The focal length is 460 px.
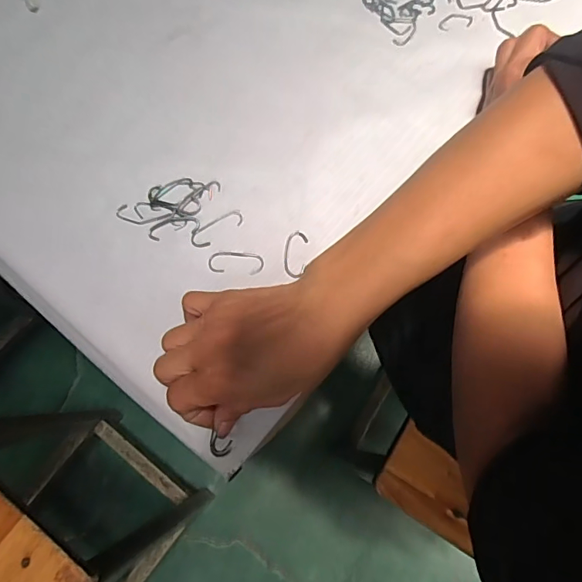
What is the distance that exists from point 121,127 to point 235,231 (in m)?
0.135

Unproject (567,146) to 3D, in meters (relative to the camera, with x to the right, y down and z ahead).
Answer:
(0.126, -0.066, 0.210)

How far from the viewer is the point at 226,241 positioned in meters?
0.351

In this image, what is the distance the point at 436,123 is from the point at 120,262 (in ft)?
0.900

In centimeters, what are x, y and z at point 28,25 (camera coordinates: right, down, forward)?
(-23.2, -23.5, 40.6)

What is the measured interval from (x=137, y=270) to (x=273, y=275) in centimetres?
10.1

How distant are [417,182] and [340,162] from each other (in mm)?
130

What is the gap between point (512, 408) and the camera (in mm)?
240

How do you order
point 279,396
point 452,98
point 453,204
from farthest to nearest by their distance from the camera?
point 452,98 > point 279,396 > point 453,204

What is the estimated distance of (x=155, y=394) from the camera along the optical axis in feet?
1.038

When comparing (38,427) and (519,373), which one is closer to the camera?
(519,373)

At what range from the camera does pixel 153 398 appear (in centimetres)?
31.7

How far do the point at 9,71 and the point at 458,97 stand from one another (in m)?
0.382

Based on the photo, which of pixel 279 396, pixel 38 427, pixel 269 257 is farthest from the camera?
pixel 38 427

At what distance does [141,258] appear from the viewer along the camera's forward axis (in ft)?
1.127

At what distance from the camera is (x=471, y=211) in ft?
0.741

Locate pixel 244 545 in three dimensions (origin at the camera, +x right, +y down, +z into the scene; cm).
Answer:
(-10.0, 54.3, 98.1)

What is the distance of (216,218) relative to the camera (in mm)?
356

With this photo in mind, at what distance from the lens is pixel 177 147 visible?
373mm

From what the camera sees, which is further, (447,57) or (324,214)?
(447,57)

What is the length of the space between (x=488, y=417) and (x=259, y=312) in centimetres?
13.4

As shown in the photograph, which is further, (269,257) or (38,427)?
(38,427)

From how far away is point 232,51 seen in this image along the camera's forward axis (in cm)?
38.8
